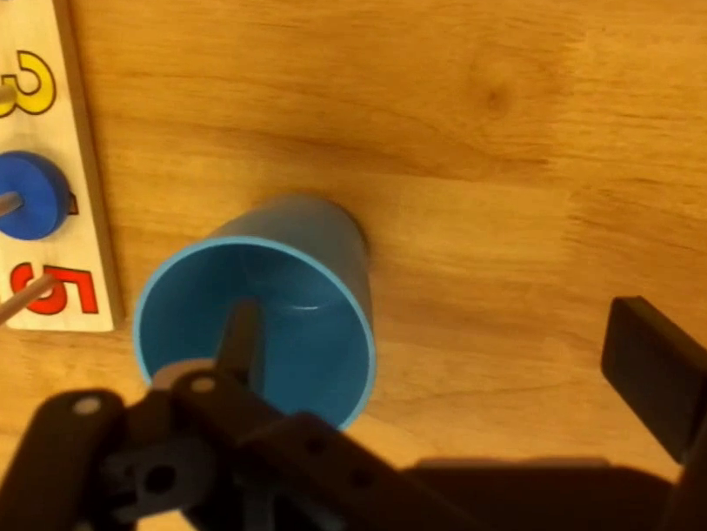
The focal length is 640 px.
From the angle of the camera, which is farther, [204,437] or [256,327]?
[256,327]

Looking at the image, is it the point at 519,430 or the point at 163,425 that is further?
the point at 519,430

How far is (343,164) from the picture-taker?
25.4cm

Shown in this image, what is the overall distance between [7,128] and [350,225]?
0.147 m

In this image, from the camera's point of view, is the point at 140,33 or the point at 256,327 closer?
the point at 256,327

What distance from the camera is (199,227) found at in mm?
273

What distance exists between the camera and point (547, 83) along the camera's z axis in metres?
0.234

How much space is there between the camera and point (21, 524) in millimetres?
80

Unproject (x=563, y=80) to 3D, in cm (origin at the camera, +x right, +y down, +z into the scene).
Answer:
(7.6, -6.7, 23.3)

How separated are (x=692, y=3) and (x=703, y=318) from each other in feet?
0.393

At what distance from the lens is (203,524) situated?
11.1 cm

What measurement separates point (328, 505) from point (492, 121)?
0.622 ft

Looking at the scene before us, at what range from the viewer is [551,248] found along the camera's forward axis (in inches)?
10.13

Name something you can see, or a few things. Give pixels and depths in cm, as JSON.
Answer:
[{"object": "numbered peg board", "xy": [29, 132], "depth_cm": 25.6}]

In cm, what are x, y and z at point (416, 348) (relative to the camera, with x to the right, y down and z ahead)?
(2.8, 3.6, 28.2)

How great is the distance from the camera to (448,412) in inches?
11.55

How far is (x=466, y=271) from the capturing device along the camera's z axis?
0.871 feet

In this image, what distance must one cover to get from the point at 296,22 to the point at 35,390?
0.226 meters
